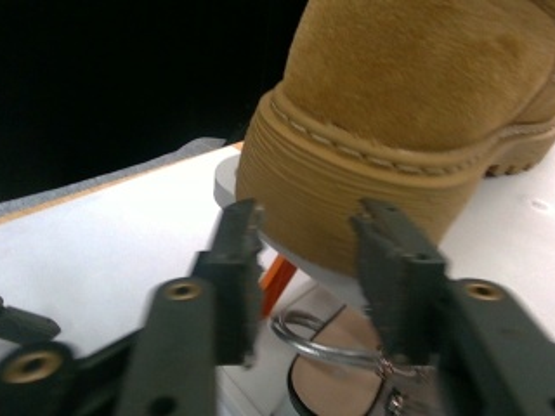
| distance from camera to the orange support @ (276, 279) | 11.3 in. |
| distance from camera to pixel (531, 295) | 5.4 in. |
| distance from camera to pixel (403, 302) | 2.9 in. |
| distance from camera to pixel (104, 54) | 41.4 in. |
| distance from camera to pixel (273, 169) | 5.0 in. |
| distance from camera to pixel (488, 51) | 4.0 in. |
